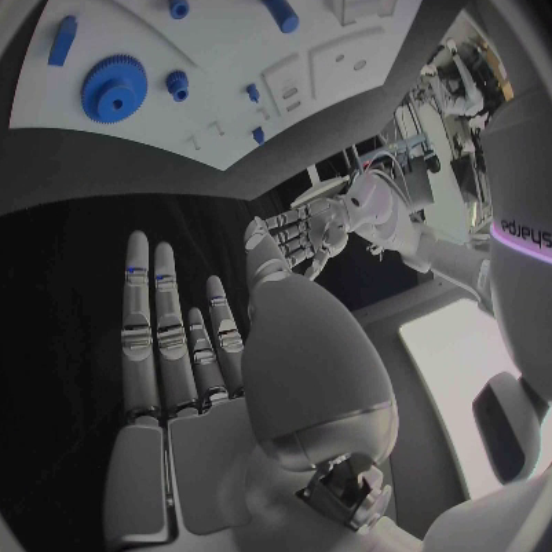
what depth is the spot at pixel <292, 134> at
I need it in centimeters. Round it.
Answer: ~39 cm
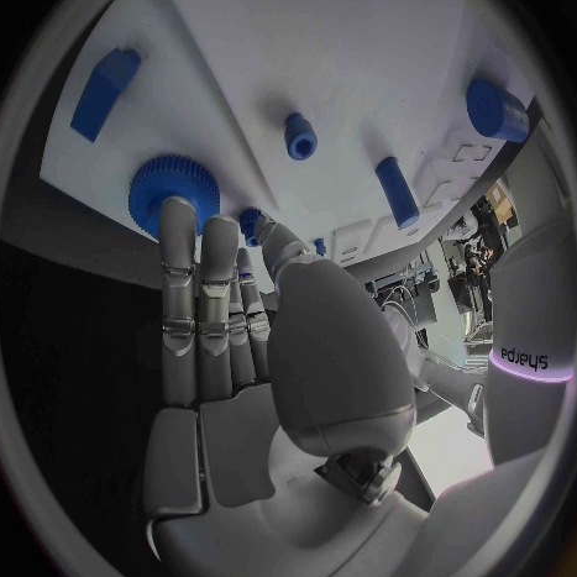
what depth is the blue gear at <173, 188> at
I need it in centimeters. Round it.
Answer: ~7 cm
